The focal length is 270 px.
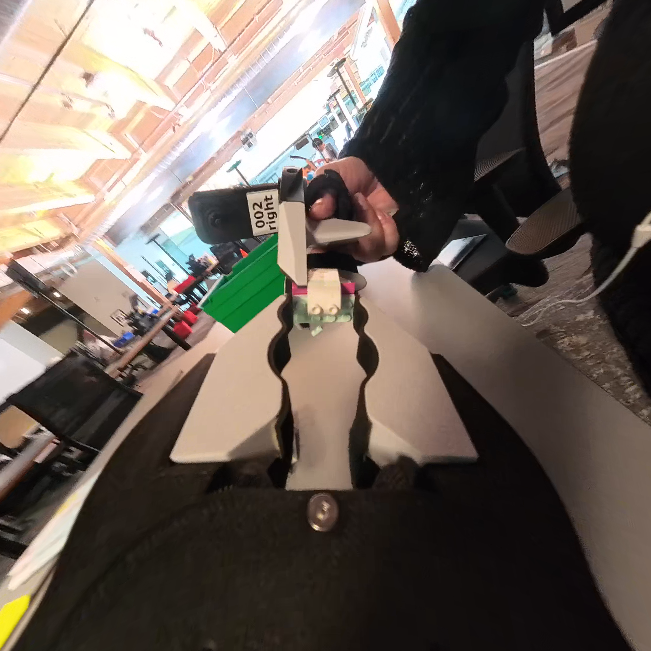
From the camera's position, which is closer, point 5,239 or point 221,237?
point 221,237

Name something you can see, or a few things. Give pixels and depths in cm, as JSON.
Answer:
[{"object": "speckled floor", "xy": [570, 334], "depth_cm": 26.1}, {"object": "bright beamed ceiling", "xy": [122, 105], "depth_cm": 439.7}]

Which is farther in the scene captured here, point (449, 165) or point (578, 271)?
point (578, 271)

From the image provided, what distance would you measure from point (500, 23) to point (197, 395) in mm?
365

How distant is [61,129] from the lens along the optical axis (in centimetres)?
389.9

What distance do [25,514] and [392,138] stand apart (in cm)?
539.4

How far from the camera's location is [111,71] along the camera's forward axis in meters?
3.35

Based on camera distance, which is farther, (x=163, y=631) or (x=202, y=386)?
(x=202, y=386)

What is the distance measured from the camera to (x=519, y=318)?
32.1 centimetres

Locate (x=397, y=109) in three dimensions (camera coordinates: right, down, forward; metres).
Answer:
(0.069, -0.208, 0.262)

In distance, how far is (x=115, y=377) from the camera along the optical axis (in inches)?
91.57

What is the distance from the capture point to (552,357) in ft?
0.53

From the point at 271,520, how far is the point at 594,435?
152 mm

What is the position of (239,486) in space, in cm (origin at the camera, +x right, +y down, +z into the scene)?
(-1.9, 3.6, 6.2)

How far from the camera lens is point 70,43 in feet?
9.59

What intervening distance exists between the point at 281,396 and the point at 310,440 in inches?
6.74

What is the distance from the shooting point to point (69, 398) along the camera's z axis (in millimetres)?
1681

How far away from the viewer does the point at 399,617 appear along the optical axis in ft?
0.13
